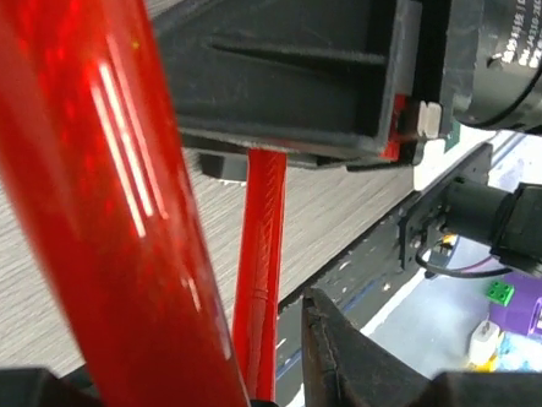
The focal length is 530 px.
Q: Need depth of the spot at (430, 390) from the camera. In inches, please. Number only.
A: 1.4
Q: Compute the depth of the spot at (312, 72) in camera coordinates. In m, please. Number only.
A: 0.141
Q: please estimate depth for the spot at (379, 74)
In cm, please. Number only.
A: 13.7
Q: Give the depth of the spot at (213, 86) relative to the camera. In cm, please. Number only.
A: 13.5
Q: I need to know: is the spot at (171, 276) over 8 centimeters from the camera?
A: no
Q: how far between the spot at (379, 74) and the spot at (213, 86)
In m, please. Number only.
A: 0.043
